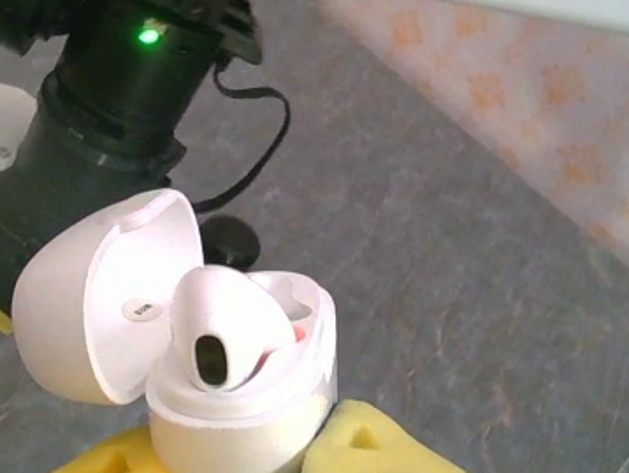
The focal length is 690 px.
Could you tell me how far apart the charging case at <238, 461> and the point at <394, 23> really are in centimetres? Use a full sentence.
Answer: A straight line from the charging case at <238, 461> to the point at <394, 23> would be 93.7 centimetres long.
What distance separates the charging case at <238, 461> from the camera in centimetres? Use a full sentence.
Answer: The charging case at <238, 461> has a depth from the camera of 7.5 centimetres.
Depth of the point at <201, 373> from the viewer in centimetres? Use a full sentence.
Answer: The camera is separated from the point at <201, 373> by 7.5 centimetres.
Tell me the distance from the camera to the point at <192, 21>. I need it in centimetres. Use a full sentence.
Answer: From the viewpoint of this photo, the point at <192, 21> is 24.1 centimetres away.
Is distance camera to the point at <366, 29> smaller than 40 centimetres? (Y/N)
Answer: N.
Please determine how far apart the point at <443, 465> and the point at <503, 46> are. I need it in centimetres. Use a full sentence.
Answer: The straight-line distance between the point at <443, 465> and the point at <503, 46> is 85.8 centimetres.
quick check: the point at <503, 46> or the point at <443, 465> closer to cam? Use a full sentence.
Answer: Comparing the point at <503, 46> and the point at <443, 465>, the smaller distance from the camera belongs to the point at <443, 465>.
